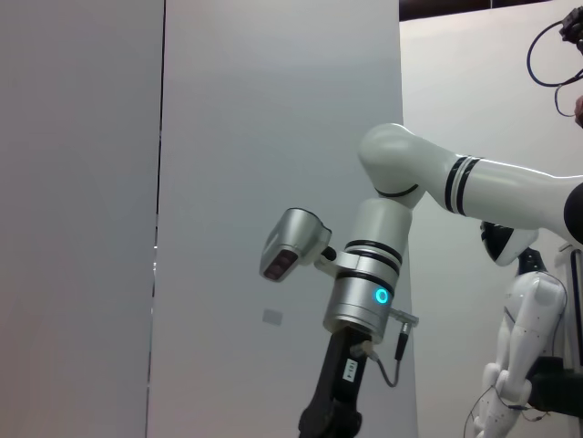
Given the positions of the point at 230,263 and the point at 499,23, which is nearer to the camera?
the point at 230,263

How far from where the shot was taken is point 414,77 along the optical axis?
9.630 ft

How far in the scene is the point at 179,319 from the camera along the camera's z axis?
873 millimetres

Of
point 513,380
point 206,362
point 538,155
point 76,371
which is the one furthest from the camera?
point 538,155

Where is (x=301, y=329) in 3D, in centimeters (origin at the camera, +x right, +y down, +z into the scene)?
(2.5, 16.1, 82.4)

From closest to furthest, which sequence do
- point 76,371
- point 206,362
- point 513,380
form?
point 76,371, point 206,362, point 513,380

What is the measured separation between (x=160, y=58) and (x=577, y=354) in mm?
1653

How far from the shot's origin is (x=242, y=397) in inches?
32.58

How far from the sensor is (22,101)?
2.116 feet

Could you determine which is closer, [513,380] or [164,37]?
[164,37]

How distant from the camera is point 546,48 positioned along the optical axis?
2816 mm

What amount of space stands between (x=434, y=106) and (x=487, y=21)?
554mm

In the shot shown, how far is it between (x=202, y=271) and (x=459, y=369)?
6.256 ft

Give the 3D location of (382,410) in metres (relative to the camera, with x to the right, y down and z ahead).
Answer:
(0.135, 0.262, 0.776)

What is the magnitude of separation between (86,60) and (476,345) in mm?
2168

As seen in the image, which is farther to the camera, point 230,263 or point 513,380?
point 513,380

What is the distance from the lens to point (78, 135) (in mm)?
742

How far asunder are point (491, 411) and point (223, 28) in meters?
1.466

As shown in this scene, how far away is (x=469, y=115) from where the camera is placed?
2824 mm

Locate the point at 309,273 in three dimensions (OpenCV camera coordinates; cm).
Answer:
(3.6, 7.8, 83.7)

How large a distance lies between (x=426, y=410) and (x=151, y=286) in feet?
6.258

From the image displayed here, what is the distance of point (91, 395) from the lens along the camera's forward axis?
29.14 inches

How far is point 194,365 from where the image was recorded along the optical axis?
854 mm
